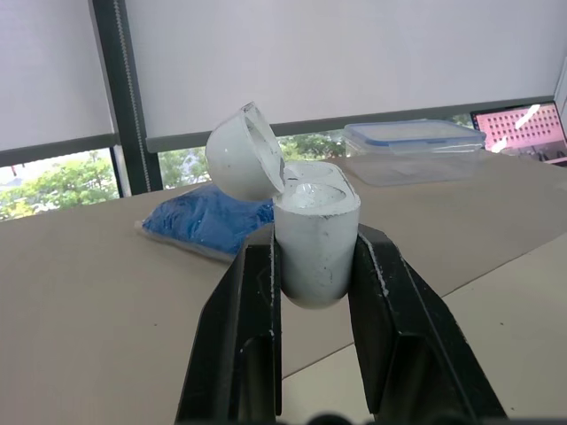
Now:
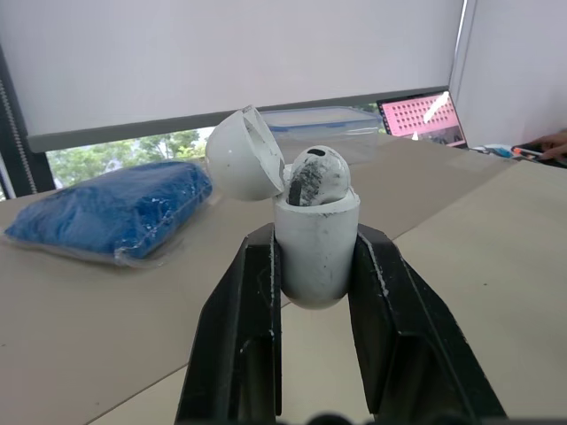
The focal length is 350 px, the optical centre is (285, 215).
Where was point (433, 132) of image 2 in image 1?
[532, 147]
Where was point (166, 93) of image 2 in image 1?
[264, 101]
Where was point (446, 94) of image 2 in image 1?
[551, 105]
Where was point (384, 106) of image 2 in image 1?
[478, 118]
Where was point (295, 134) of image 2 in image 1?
[394, 148]
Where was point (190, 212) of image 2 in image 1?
hidden
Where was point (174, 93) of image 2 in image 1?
[272, 101]
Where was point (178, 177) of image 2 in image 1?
hidden
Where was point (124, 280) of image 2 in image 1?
hidden
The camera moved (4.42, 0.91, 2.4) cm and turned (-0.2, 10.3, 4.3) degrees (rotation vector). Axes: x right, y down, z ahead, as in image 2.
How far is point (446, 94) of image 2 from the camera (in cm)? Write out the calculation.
In image 1: (551, 105)
Lens distortion: small
Corrected for the turn = (551, 105) rotated by (0.2, -10.3, -4.3) degrees = (455, 100)
Parallax in x = 455 − 446 = 9 px, too small to triangulate
Depth by eye ≈ 102.2 cm
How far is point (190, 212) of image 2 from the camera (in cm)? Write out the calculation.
In image 1: hidden, so can't triangulate
Depth by eye ≈ 36.2 cm
